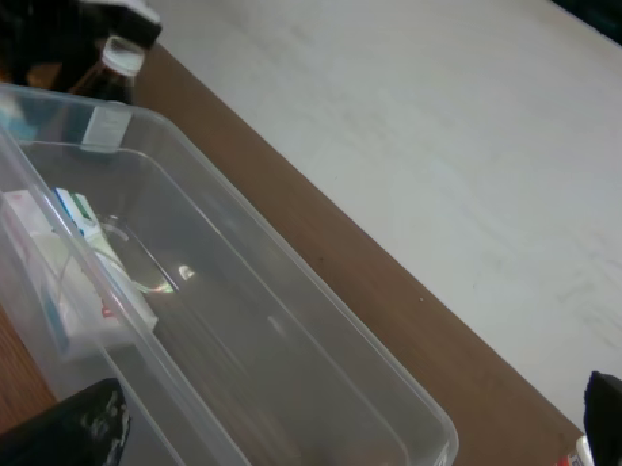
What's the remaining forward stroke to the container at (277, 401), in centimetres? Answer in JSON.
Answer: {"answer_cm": 16.7}
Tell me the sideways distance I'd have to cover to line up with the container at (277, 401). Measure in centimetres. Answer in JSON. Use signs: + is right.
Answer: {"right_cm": -4.6}
